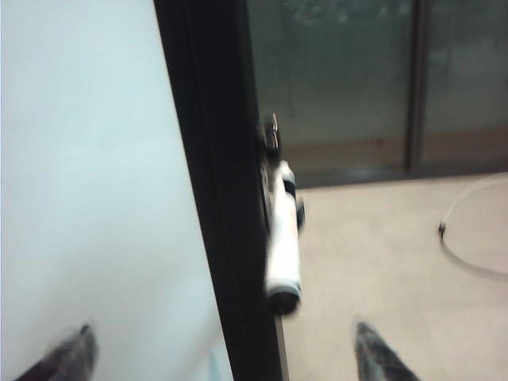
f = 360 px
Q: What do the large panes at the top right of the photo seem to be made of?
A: Glass
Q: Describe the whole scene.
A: A large, pale white panel with a black edge fills the left side, and a white cylinder with dark ends sits against that edge. Behind it are a light beige floor, dark-framed glass panes and a thin pale cable on the right. Blurry dark gripper tips show at the bottom of the photo.
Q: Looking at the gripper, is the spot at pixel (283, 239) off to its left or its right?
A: Right
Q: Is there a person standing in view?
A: No, there is no person in view.
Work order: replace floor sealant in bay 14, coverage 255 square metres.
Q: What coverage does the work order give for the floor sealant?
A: 255 square metres
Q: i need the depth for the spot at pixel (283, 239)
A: 18.0 centimetres
